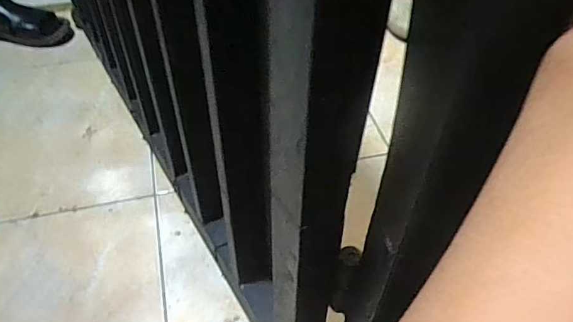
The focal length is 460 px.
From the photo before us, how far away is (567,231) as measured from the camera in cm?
12.7

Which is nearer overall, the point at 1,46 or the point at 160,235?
the point at 160,235

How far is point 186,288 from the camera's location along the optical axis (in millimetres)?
604

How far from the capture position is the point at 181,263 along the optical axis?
0.628 m

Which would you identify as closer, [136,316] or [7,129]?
[136,316]

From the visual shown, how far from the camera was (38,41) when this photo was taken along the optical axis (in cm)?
89.8

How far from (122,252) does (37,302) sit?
0.122m

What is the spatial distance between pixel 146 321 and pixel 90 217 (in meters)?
0.200

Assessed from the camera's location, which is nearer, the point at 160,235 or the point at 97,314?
the point at 97,314

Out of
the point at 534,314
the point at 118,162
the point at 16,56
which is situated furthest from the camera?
the point at 16,56

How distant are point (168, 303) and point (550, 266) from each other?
1.762 ft

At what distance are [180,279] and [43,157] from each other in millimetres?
337

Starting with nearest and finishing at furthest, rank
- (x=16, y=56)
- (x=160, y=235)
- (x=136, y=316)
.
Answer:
(x=136, y=316), (x=160, y=235), (x=16, y=56)

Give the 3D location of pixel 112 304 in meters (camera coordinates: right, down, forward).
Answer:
(-0.228, 0.188, 0.584)

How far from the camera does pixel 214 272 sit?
616 millimetres

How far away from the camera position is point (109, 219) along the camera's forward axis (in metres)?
0.673

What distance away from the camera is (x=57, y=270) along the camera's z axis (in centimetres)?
61.3

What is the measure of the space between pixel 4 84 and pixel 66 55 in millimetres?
125

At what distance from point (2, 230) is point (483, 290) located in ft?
2.322

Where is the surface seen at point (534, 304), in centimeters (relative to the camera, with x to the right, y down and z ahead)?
(6.6, 3.8, 12.3)

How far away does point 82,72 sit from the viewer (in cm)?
85.8

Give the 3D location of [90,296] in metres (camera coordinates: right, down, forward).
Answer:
(-0.260, 0.180, 0.593)

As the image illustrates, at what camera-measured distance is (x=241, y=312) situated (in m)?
0.586
